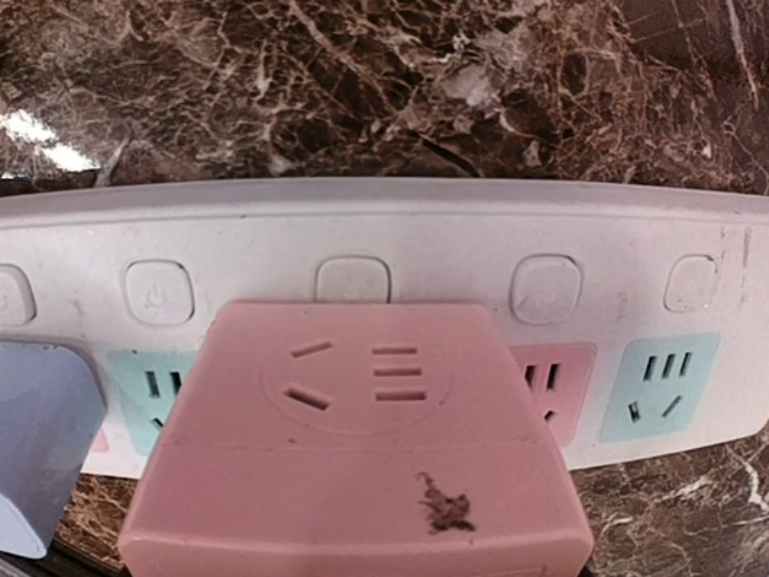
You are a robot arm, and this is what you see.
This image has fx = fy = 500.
Input: How far apart are the fingertips and the pink plug?
Output: About 44 mm
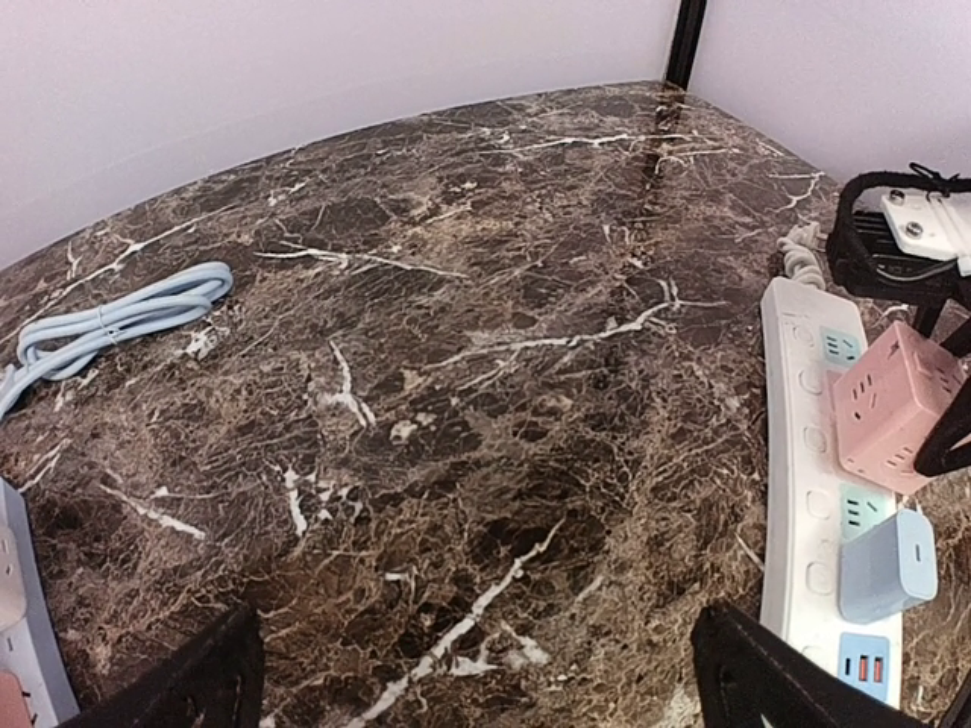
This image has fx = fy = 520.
Input: How far apart are the fingertips and the pink cube plug?
Output: About 222 mm
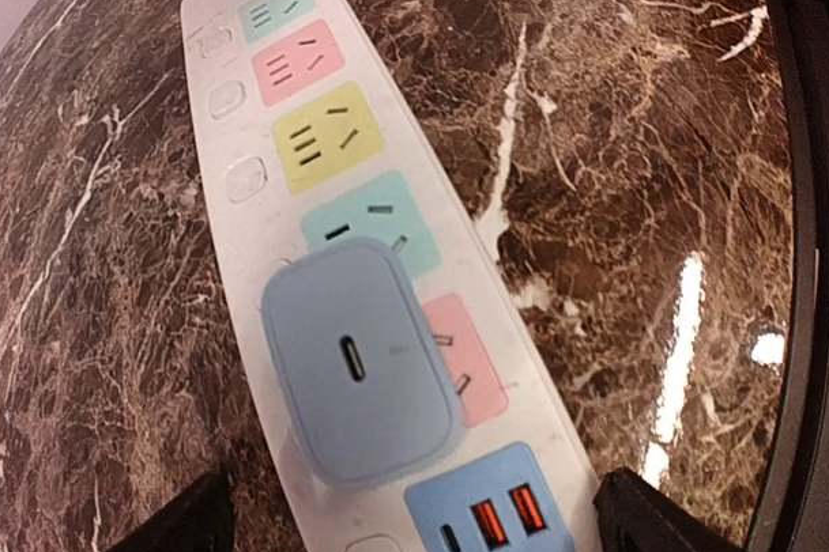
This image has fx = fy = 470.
Input: How far apart are the fingertips and the plug @ column 372, row 400?
Output: About 37 mm
